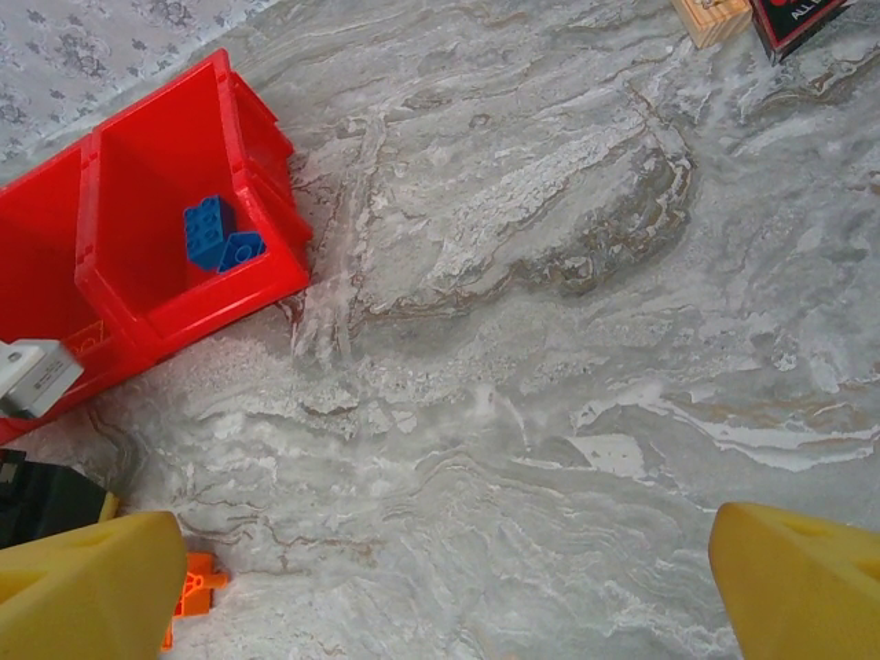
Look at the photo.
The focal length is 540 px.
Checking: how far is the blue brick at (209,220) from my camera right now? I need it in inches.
15.2 in
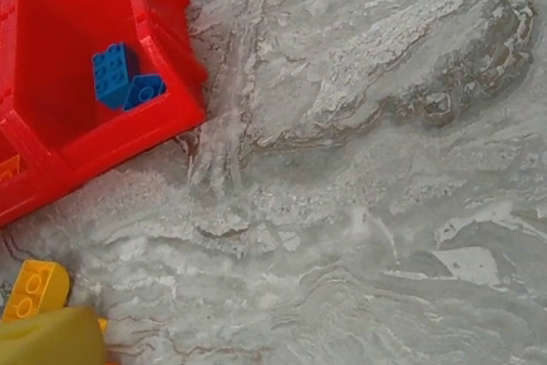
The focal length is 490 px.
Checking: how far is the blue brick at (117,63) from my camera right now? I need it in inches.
15.7 in
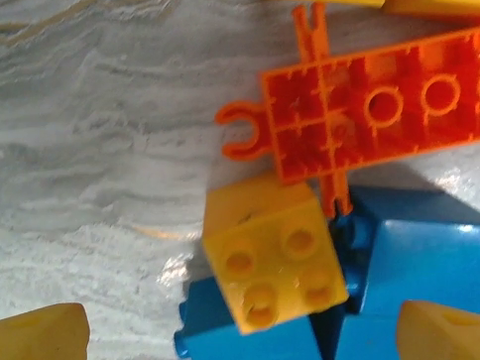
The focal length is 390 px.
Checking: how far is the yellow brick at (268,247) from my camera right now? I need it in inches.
4.0 in
